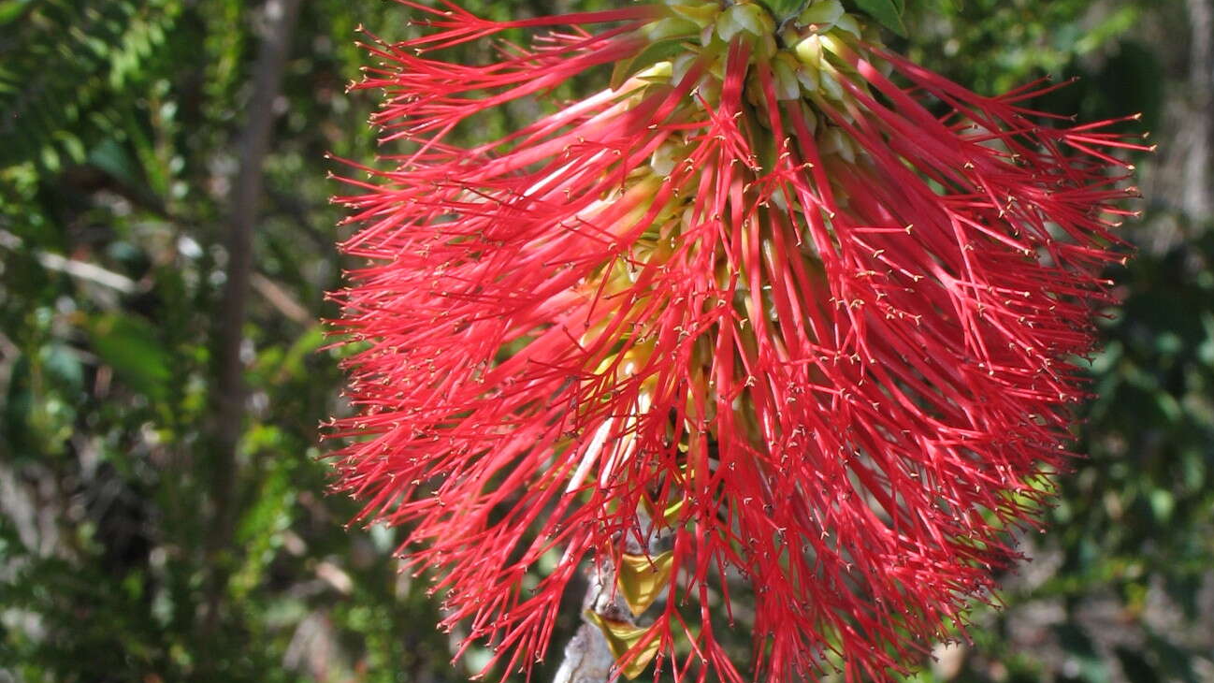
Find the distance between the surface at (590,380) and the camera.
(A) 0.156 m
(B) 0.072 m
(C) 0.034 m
(A)
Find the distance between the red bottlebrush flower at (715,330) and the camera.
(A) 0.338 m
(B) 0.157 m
(B)
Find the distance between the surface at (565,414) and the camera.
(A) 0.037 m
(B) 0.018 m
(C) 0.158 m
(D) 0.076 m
(C)
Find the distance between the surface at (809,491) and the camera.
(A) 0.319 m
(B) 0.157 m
(B)
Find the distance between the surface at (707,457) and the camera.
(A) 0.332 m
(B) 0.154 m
(B)
